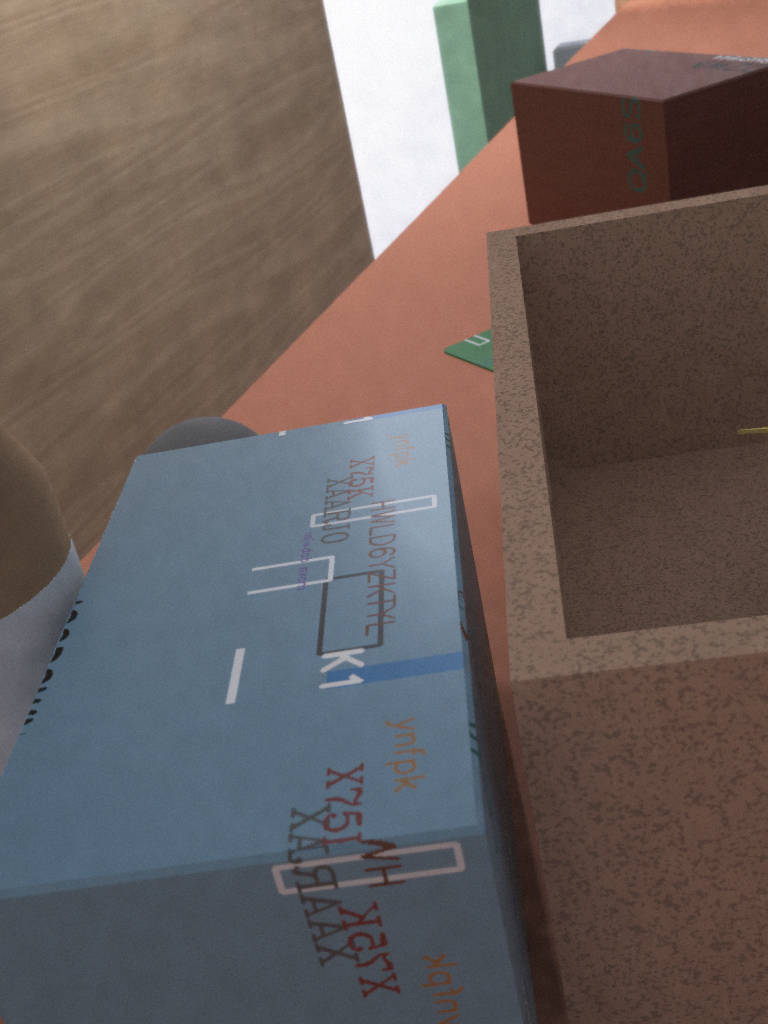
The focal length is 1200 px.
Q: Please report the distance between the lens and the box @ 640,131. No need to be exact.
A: 19 inches
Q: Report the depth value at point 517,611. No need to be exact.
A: 7 inches
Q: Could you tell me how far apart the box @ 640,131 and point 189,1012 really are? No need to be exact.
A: 16 inches
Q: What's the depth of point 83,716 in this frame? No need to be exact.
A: 7 inches
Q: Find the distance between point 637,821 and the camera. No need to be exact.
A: 7 inches
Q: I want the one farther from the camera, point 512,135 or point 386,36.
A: Point 386,36
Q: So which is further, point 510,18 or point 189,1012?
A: Point 510,18
